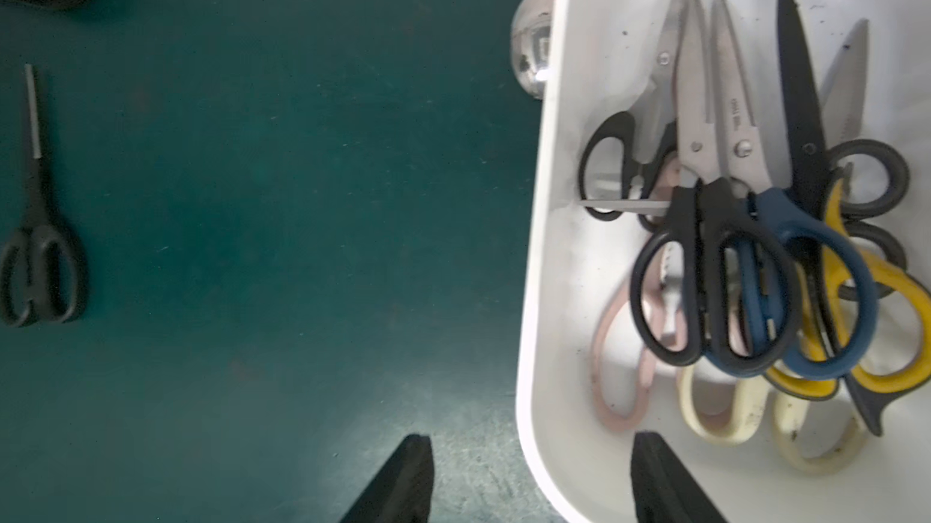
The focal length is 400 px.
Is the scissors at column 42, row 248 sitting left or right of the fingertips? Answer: Aligning the TCP with the scissors at column 42, row 248 requires a shift to the left.
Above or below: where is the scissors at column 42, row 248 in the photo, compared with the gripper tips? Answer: In the photo, the scissors at column 42, row 248 is above the gripper tips.
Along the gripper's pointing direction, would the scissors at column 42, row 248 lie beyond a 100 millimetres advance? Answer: Yes.
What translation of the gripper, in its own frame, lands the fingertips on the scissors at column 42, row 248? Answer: The TCP reaches the scissors at column 42, row 248 after a tool-frame translation of 340 millimetres left, 47 millimetres down and 186 millimetres forward.
